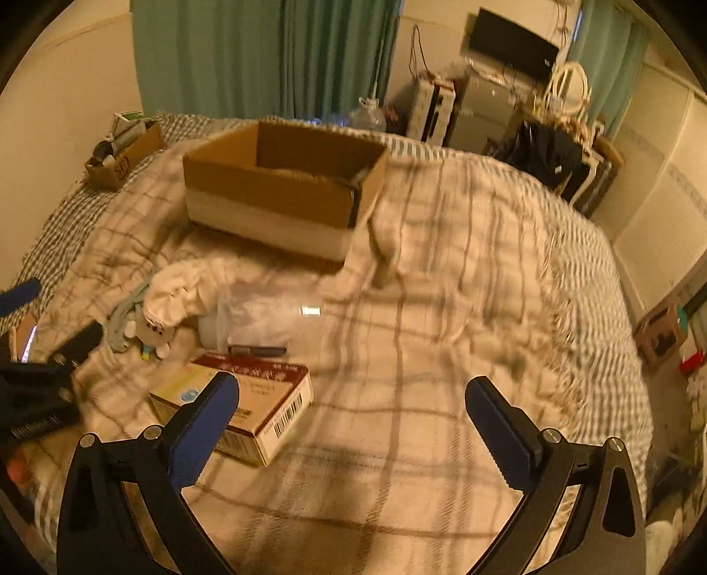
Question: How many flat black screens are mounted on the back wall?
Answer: One screen

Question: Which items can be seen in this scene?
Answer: The scene includes a bed with a plaid blanket, cardboard boxes, a translucent plastic container, a soft toy, green curtains, a suitcase and a wall-mounted screen.

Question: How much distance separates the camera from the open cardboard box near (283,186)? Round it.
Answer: 9 inches.

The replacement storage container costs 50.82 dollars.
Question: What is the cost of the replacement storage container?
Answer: The replacement storage container costs 50.82 dollars.

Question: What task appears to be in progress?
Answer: The gripper appears to be handling or sorting items laid out on a bed, possibly to place them in the open box.

